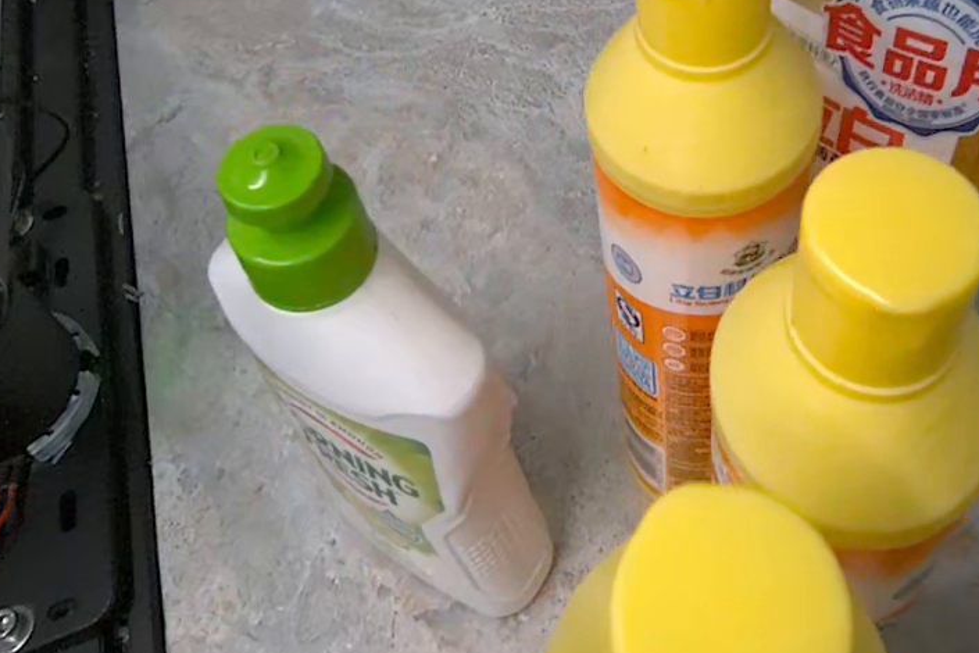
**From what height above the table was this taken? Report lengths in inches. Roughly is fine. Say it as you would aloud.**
fourteen inches

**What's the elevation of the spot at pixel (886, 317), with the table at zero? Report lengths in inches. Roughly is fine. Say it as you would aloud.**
nine inches

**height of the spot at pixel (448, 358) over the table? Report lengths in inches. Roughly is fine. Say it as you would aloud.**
six inches

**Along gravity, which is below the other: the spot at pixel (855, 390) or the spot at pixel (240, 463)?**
the spot at pixel (240, 463)

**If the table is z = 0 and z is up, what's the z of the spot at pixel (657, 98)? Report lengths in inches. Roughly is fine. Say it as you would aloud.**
eight inches

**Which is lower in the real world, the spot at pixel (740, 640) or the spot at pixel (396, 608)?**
the spot at pixel (396, 608)

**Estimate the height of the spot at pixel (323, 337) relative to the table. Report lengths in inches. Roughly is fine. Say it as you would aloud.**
six inches

